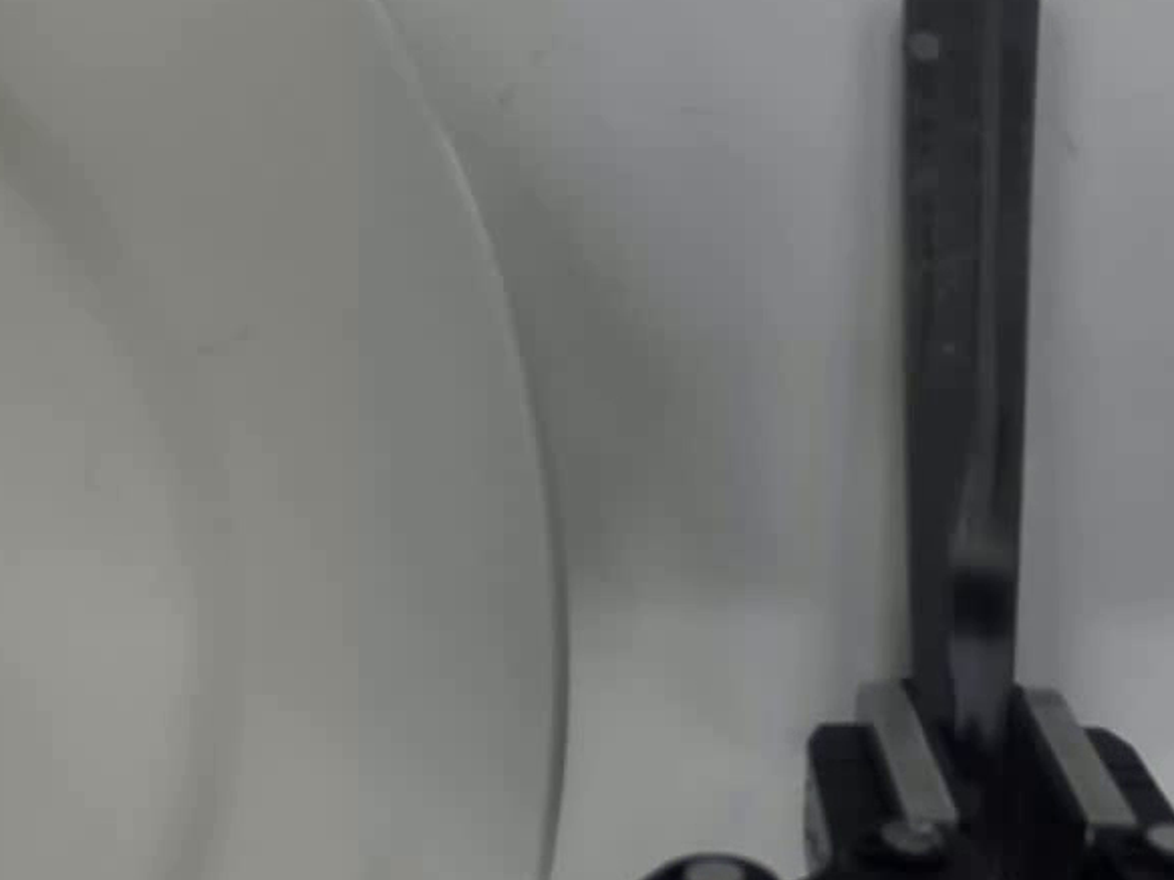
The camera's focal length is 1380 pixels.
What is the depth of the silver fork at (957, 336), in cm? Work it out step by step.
True size ≈ 1.4 cm
Edges: (901, 335), (1026, 339)
Apparent size = √((1026 − 901)² + (339 − 335)²) = 125 px
Depth = focal length × true size / apparent size = 1380 × 1.4 / 125 = 15.5 cm
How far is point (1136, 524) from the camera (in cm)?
16.5
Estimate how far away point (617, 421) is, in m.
0.166
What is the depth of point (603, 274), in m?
0.165
